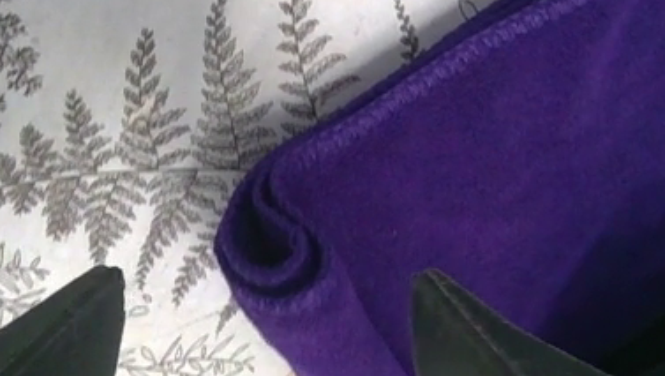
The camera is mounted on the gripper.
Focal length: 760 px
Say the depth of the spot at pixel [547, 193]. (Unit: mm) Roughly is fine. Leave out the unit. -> 231
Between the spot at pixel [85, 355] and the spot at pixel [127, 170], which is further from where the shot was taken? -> spot at pixel [127, 170]
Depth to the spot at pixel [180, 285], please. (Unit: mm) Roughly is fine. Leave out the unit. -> 201
